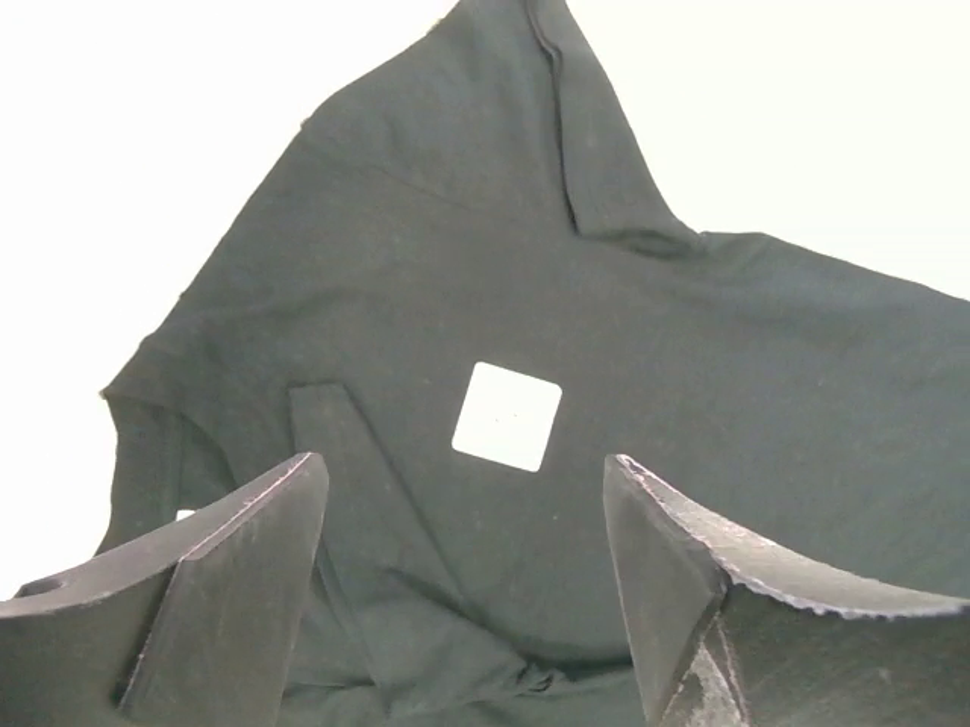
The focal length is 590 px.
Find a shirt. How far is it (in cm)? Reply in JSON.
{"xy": [463, 212], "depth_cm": 32.6}
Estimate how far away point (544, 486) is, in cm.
33.5
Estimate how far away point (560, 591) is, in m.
0.34
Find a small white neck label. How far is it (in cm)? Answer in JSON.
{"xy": [510, 408], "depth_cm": 33.1}
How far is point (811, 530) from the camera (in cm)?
36.9
